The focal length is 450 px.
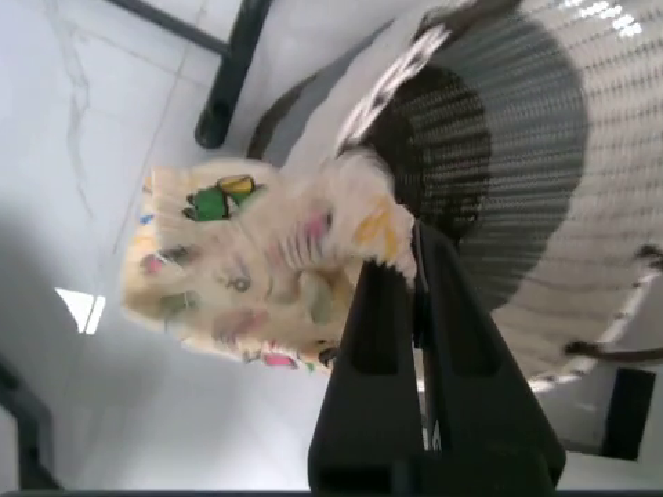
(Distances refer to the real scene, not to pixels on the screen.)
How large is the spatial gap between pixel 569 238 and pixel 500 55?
244 millimetres

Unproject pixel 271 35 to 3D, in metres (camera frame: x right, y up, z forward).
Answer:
(-0.087, 0.312, 0.660)

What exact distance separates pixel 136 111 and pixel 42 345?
320 mm

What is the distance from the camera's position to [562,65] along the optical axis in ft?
1.688

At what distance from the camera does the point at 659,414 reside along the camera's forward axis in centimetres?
97.1

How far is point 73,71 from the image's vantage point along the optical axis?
1.848ft

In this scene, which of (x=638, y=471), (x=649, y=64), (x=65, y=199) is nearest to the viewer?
(x=649, y=64)

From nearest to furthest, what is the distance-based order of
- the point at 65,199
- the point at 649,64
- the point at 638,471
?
the point at 649,64, the point at 65,199, the point at 638,471

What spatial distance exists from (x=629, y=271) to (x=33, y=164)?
667 millimetres

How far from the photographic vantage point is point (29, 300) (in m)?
0.574

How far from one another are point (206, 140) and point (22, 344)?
34.3 centimetres

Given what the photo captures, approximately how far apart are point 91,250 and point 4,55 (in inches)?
9.44

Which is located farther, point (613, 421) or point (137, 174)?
point (613, 421)

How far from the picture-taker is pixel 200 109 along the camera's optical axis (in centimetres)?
62.5

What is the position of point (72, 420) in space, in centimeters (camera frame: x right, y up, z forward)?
(-33.8, -22.6, 60.7)

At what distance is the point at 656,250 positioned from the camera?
39.4cm

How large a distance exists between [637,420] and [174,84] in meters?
1.213

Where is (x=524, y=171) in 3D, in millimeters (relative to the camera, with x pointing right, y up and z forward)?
(281, 112, 628)

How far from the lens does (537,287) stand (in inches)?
18.82

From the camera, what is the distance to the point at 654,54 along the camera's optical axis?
0.444 metres

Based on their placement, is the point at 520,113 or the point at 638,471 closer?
the point at 520,113

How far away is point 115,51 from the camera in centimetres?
57.7

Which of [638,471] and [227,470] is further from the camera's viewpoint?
[638,471]
